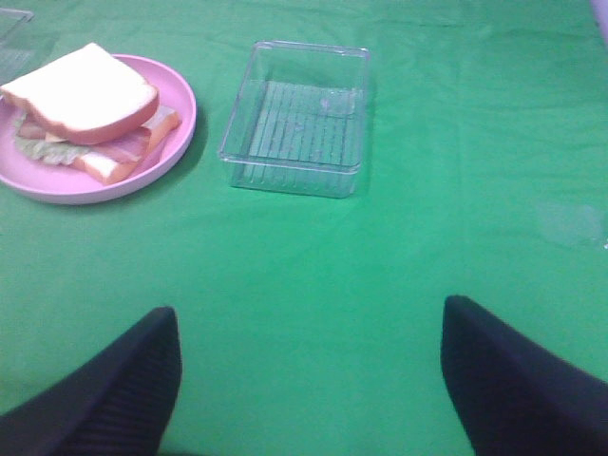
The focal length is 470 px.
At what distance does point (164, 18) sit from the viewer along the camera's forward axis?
65.1 cm

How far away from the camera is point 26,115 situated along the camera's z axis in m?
0.488

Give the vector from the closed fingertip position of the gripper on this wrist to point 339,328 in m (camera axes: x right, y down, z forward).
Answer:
(0.028, 0.062, 0.256)

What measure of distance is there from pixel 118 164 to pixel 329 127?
8.69 inches

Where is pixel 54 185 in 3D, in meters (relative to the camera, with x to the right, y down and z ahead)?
(-0.238, -0.024, 0.456)

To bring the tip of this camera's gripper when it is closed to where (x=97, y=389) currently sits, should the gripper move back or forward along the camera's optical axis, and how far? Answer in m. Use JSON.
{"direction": "back", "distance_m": 0.041}

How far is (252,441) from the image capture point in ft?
1.065

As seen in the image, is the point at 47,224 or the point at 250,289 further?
the point at 47,224

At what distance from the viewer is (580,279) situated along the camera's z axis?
1.346ft

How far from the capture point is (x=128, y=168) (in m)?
0.458

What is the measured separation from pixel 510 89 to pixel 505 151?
0.110m

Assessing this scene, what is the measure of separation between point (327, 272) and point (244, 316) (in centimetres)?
8.0

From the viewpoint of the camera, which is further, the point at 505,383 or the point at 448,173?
the point at 448,173

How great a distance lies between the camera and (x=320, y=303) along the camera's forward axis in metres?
0.390

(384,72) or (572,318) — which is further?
(384,72)

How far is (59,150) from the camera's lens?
1.509 ft

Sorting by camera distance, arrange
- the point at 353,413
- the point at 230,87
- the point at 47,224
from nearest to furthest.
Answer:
1. the point at 353,413
2. the point at 47,224
3. the point at 230,87

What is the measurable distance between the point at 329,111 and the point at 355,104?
34 millimetres

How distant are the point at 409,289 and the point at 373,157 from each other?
15.6 centimetres

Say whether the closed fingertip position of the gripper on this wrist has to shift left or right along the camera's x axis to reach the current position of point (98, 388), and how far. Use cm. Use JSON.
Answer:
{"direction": "left", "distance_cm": 3.5}

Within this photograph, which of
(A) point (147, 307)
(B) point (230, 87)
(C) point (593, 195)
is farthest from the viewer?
(B) point (230, 87)

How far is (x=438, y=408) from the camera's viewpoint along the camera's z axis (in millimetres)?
340

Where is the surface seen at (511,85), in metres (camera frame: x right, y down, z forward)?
(0.250, -0.152, 0.579)

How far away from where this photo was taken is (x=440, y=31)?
2.125 ft

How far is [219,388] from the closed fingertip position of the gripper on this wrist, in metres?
0.253

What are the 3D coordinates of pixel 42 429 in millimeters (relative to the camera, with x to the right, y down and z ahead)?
(-37, 31, 68)

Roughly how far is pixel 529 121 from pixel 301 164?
0.283 m
